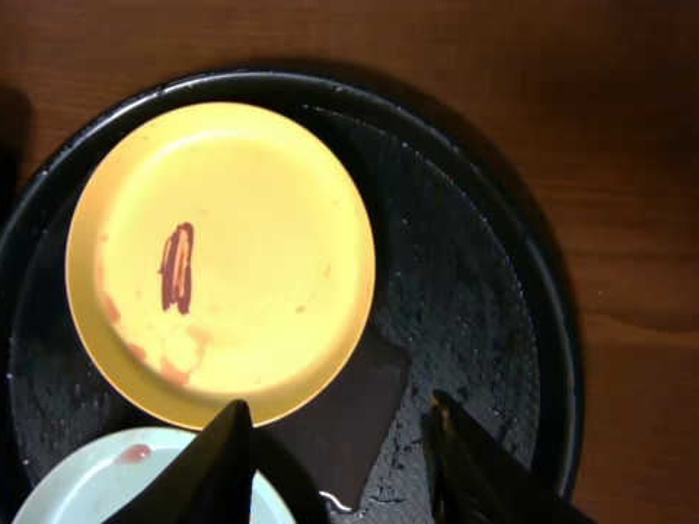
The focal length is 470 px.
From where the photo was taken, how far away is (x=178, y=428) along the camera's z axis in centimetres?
26.7

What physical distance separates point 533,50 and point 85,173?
0.277 m

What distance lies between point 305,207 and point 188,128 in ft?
0.272

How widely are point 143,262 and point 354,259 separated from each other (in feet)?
0.432

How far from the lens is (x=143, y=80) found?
0.971ft

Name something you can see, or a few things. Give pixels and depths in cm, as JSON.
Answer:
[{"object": "yellow plate", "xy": [245, 248], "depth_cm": 27.6}]

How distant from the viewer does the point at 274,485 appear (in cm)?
27.3

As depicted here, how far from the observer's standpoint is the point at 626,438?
0.830ft

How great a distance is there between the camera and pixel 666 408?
0.251 m

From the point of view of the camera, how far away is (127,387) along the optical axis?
0.270 metres

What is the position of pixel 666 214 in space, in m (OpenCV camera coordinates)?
(0.165, -0.025, 0.253)

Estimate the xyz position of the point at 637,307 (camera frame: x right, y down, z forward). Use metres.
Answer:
(0.151, 0.024, 0.254)

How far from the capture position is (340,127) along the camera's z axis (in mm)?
273

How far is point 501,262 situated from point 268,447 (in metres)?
0.170

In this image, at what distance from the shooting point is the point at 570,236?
0.259m
